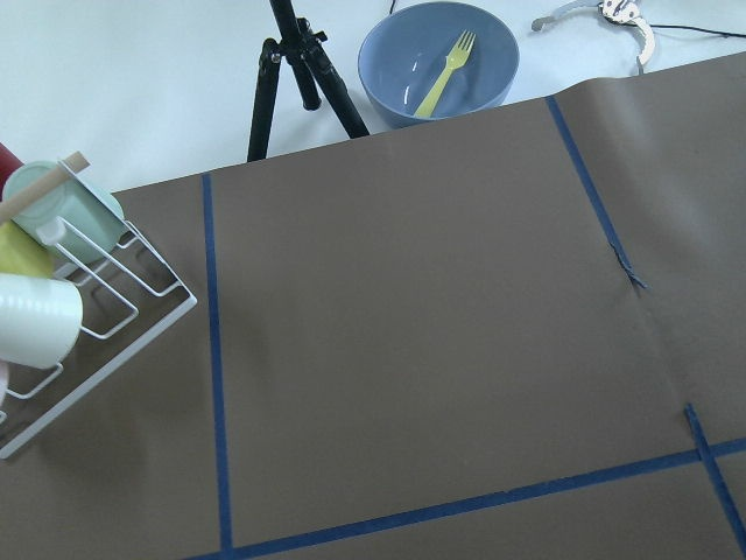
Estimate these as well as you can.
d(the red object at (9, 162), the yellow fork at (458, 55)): 56.0 centimeters
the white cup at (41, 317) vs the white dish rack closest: the white cup
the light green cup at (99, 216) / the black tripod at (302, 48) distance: 26.9 centimeters
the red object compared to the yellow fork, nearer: the red object
